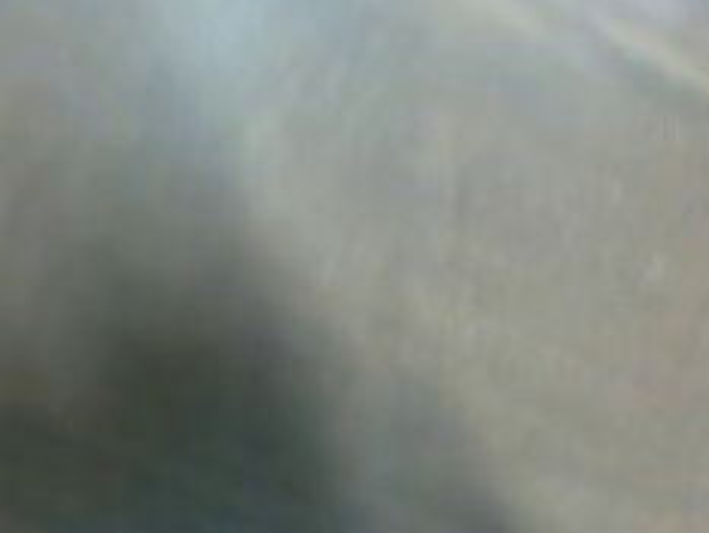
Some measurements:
Of the point at <579, 300> and the point at <649, 10>, the one nearer the lens is the point at <579, 300>.
The range from the camera to the point at <561, 108> is 23.5cm.
From where the picture was taken, the point at <348, 306> is about 18.4cm away.
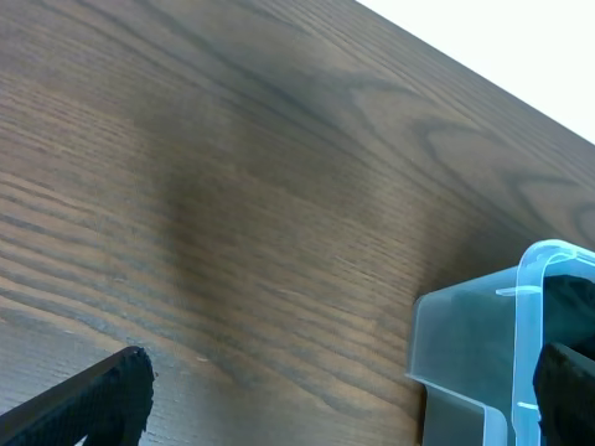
Of the point at <130, 419> and the point at <502, 115>, the one nearer the lens is the point at <130, 419>.
The range from the camera to the point at <486, 354> is 23.3cm.
From where the picture was taken, the point at <300, 134> is about 32.9cm away.
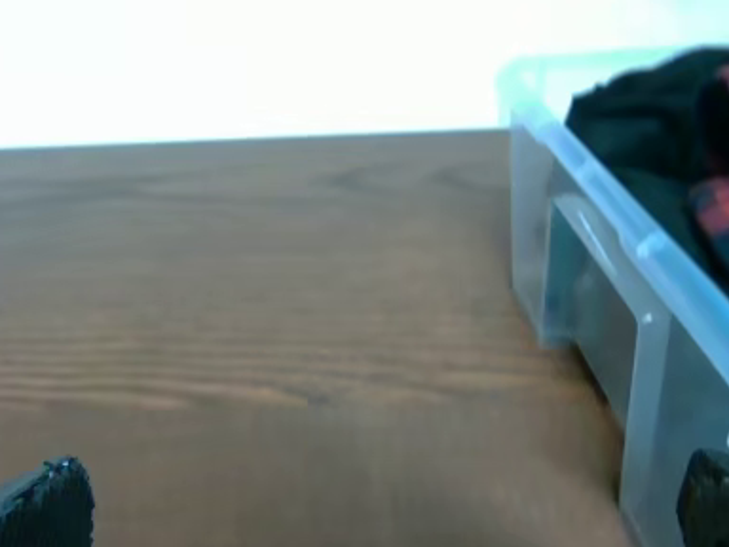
Of the point at <169, 295> and the point at <657, 386>, the one nearer the lens is the point at <657, 386>.
The range from the camera to the point at <608, 468> is 27.8cm.
From where the picture was taken, the point at <542, 282> is about 33.6cm away.
